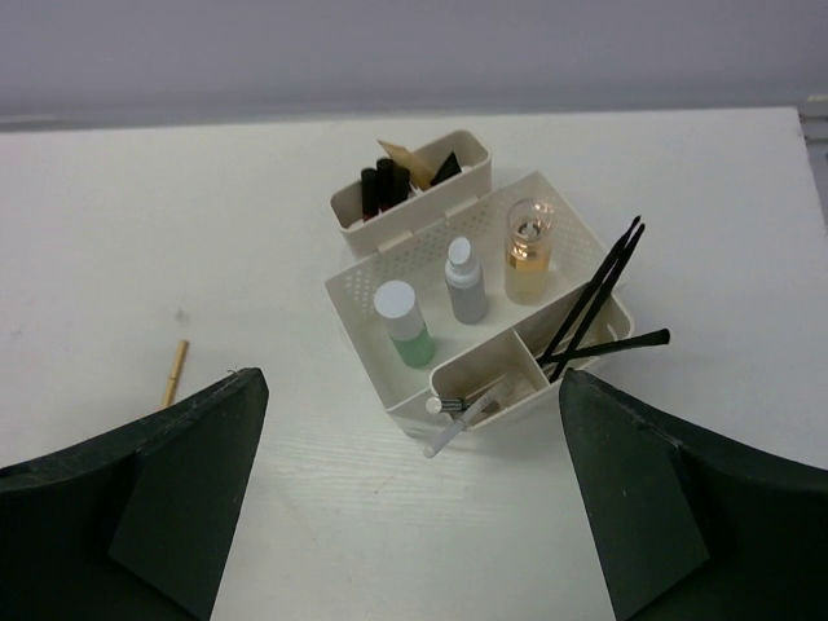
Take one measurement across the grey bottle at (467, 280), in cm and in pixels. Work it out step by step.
Physical size ≈ 2.9 cm
Opposite edges: (447, 283), (483, 278)
Apparent size = √((483 − 447)² + (283 − 278)²) = 36 px
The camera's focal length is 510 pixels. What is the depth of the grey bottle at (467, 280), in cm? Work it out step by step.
Distance = focal length × physical size / apparent size = 510 × 2.9 / 36 = 41.1 cm
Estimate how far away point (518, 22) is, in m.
0.489
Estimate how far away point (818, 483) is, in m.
0.065
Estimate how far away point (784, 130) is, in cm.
50.2
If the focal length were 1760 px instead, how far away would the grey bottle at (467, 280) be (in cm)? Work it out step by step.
Distance = focal length × physical size / apparent size = 1760 × 2.9 / 36 = 141.8 cm
